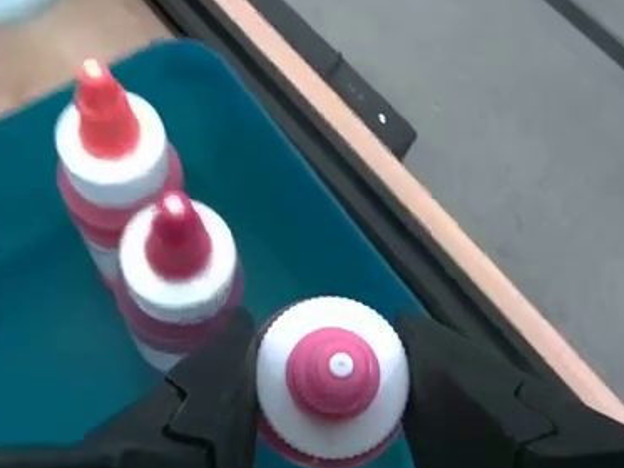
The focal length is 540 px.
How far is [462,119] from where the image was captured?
135.1 centimetres

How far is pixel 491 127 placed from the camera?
1.355 m

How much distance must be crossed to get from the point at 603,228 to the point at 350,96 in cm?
87.0

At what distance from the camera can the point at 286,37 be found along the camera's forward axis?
2.386ft

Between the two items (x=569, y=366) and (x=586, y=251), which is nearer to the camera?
(x=569, y=366)

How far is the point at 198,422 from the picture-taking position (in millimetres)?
62

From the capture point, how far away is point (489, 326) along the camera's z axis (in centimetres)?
22.6

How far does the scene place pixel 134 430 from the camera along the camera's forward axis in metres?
0.059

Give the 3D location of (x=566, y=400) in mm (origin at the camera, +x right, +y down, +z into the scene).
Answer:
(32, 21, 71)

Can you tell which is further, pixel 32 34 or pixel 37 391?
pixel 32 34

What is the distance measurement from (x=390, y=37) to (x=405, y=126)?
0.787 meters

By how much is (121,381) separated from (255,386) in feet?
0.448

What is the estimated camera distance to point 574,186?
1.331m

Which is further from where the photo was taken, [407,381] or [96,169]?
[96,169]

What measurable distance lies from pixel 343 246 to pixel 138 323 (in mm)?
74

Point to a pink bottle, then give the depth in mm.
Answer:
[333, 381], 83 mm

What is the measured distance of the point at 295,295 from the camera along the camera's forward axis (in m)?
0.226

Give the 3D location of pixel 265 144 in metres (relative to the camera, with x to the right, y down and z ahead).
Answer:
(-0.017, -0.031, 0.189)
